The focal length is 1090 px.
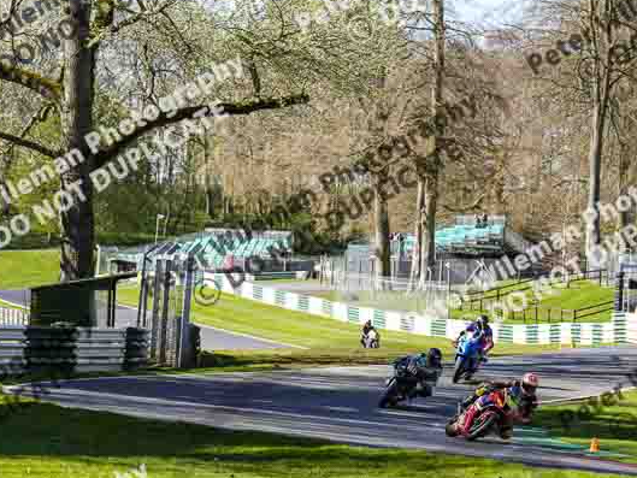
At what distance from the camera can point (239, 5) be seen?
24.4 meters

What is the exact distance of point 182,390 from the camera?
20.7m

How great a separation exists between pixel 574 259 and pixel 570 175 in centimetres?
881

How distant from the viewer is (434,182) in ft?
152

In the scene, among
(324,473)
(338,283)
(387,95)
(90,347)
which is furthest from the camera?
(338,283)

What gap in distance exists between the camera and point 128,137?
2507 centimetres

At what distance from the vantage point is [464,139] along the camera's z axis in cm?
4727

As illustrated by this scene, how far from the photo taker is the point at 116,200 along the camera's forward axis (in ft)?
250

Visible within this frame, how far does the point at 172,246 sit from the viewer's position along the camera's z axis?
2823 inches

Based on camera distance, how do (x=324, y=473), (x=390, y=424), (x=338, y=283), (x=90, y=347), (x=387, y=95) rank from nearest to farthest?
(x=324, y=473), (x=390, y=424), (x=90, y=347), (x=387, y=95), (x=338, y=283)

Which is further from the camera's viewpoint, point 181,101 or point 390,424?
point 181,101

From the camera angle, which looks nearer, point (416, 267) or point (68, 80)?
point (68, 80)

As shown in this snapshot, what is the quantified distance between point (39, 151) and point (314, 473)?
47.1 ft

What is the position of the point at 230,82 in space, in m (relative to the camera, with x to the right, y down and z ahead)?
(-2.08, -3.70, 25.86)

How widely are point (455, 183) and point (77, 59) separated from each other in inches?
1065

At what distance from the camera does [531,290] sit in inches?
2101

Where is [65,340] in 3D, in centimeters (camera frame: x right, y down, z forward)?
(-520, 208, 2274)

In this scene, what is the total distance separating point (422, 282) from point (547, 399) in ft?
84.7

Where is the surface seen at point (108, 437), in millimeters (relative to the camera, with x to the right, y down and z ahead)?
(-2800, 2659, 14763)

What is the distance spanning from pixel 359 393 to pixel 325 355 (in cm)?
861

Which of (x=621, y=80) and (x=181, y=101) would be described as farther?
(x=621, y=80)

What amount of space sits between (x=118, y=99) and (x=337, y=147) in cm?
2025

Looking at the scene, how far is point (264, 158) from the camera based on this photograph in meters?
51.2
